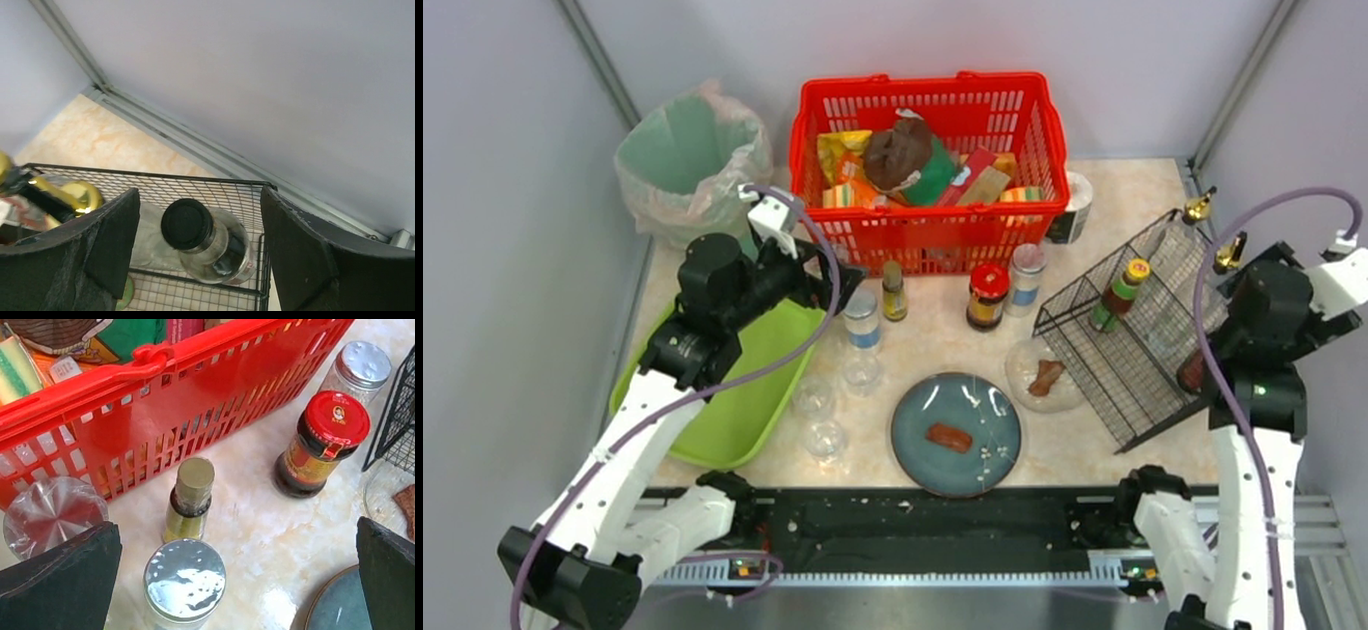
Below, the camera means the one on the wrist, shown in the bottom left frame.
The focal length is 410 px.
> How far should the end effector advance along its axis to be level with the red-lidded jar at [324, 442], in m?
Approx. 0.196 m.
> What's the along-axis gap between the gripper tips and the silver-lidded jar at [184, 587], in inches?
Approx. 1.6 in.
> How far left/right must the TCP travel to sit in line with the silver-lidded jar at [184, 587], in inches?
1.4 in left.
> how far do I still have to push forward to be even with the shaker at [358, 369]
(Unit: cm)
Approx. 27.0 cm.
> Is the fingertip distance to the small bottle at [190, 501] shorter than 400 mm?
Yes.
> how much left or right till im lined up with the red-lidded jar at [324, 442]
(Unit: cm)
8.4 cm right.
